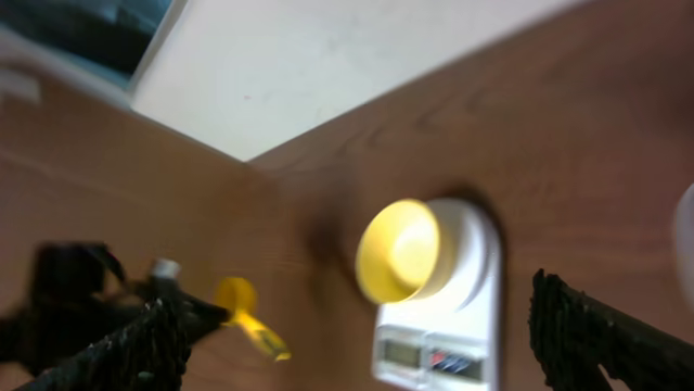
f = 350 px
By how much should the gripper move forward to bring its tips level with the yellow scoop @ (234,289) (millimeters)?

Approx. 323 millimeters.

Sideways and up-down adjustment to point the claw at the white scale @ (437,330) (millimeters)?

Right 103 millimeters, down 230 millimeters.

Advance the TCP 110 millimeters along its approach direction: would it remain short of the white scale? Yes or no?

Yes.

Estimate the left/right move needed to align the gripper with the yellow scoop @ (234,289). [millimeters]

Left 156 millimeters.

